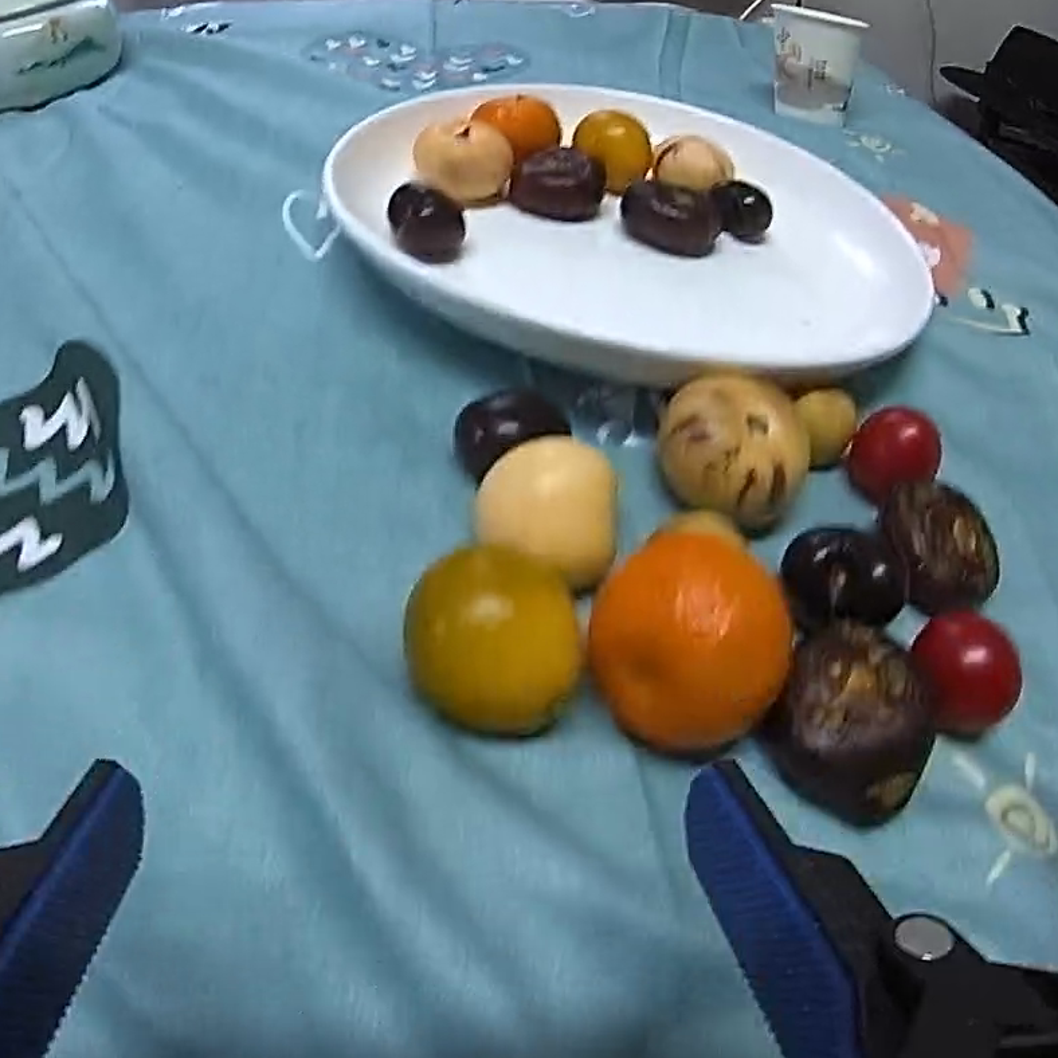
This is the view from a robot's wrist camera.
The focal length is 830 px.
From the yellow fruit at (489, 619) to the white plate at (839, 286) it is 25.5 cm.
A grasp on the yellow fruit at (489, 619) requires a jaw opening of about 3.8 cm.
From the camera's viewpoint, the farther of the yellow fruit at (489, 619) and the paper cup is the paper cup.
